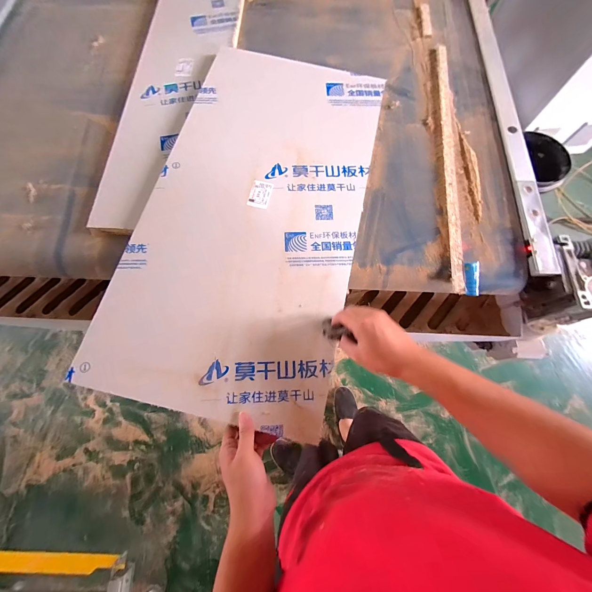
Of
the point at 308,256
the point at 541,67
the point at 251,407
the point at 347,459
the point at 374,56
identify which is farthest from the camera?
the point at 541,67

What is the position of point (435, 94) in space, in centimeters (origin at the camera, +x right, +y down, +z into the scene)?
(33.3, -48.3, 63.2)

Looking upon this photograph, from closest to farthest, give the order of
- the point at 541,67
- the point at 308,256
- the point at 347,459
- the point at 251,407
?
1. the point at 251,407
2. the point at 308,256
3. the point at 347,459
4. the point at 541,67

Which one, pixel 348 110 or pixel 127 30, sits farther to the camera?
pixel 127 30

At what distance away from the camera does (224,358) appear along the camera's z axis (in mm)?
428

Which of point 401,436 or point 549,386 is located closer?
point 401,436

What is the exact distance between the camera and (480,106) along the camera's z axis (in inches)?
24.21

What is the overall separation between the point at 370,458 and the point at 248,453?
0.272 metres

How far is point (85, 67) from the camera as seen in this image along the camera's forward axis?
67.0cm

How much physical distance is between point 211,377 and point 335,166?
46.9 cm

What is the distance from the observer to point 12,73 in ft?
2.157

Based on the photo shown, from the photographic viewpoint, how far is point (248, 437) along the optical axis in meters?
0.378

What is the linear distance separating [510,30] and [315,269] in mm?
2212

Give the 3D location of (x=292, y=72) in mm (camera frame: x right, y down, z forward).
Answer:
(-8, -521, 614)

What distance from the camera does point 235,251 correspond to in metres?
0.484

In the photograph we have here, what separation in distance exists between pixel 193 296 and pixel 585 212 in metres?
2.427

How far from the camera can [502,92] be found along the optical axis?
609 mm

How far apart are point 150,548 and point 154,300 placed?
4.288 feet

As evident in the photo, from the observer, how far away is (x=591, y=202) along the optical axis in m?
1.693

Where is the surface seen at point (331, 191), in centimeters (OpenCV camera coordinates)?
(7.0, -20.9, 52.7)

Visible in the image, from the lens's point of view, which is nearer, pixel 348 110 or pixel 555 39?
pixel 348 110

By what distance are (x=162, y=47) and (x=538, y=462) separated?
1075 mm

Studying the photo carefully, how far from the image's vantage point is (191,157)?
1.748ft
